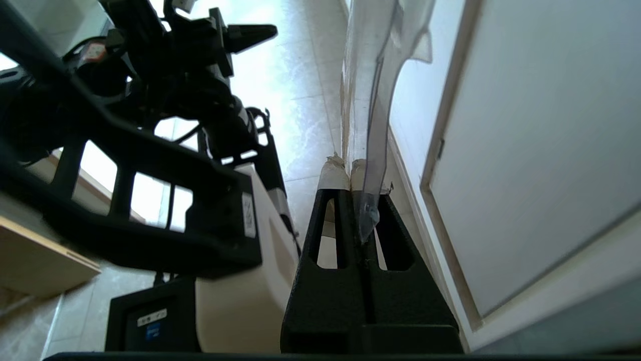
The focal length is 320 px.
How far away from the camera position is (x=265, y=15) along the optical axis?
8.637ft

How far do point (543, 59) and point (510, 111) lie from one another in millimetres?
137

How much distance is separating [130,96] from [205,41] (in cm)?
13.3

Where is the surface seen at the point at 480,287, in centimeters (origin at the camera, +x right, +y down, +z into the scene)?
(48.5, 32.6, 99.5)

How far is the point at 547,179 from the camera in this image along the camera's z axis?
0.598 m

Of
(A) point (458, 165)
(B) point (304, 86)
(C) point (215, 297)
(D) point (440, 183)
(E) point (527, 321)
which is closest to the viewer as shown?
(C) point (215, 297)

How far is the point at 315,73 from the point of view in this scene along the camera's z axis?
2.171 metres

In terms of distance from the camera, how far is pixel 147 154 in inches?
9.20

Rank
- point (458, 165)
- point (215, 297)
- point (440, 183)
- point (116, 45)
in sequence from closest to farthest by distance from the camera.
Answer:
point (215, 297), point (116, 45), point (458, 165), point (440, 183)

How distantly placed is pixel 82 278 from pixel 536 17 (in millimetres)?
1892

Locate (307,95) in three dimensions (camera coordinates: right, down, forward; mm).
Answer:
(-89, -536, 2054)

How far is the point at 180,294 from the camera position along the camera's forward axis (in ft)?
1.516

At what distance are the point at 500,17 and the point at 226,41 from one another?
530 millimetres

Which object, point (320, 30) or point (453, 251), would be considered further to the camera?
point (320, 30)

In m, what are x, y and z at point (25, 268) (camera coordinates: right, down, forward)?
(-1.217, 0.362, 1.337)

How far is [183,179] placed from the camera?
0.262m

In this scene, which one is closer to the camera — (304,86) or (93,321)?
(93,321)

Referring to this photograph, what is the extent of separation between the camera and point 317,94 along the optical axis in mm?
2048

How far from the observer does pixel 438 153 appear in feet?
3.734

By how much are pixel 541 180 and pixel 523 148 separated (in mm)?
75

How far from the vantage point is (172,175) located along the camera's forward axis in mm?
255

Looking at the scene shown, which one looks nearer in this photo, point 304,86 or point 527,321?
point 527,321

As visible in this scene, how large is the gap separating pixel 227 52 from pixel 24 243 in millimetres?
1318
